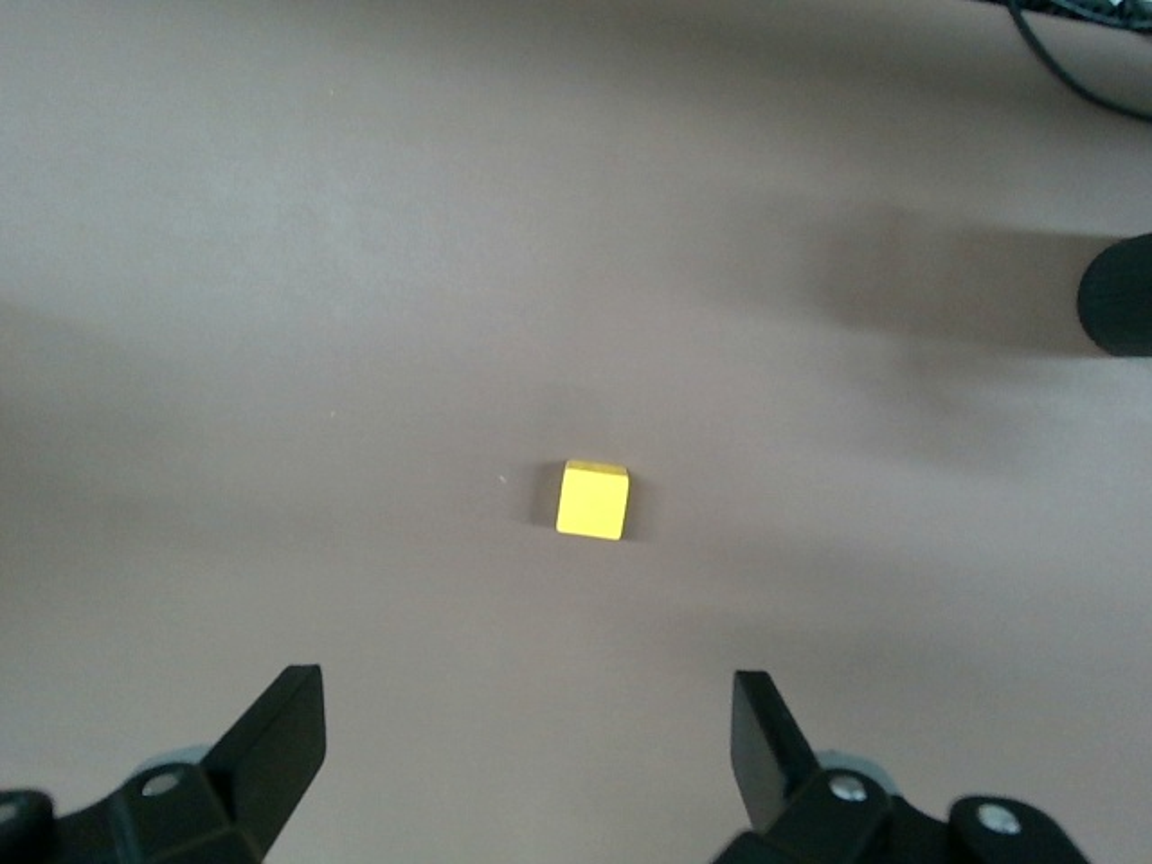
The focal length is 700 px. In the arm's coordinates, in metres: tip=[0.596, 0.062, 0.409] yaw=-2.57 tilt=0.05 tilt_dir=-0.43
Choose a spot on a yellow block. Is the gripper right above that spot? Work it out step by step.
Yellow block: at (594, 490)
Spot straight below the gripper: (573, 476)
Offset right in the image ≈ 0.015 m
Offset up in the image ≈ -0.011 m
Image right, in the arm's axes = (cos(yaw), sin(yaw)) = (cos(-2.57), sin(-2.57)) = (-0.841, -0.541)
Image up, in the arm's axes = (-sin(yaw), cos(yaw)) = (0.541, -0.841)
Move = offset right * image right + offset up * image up = 0.015 * (-0.841, -0.541) + (-0.011) * (0.541, -0.841) = (-0.019, 0.001) m
New position = tip + move = (0.596, 0.062) + (-0.019, 0.001) = (0.577, 0.063) m
Distance to move = sqrt((-0.019)^2 + 0.001^2) = 0.019 m
Lined up (within 0.02 m)? 0.019 < 0.02, so yes
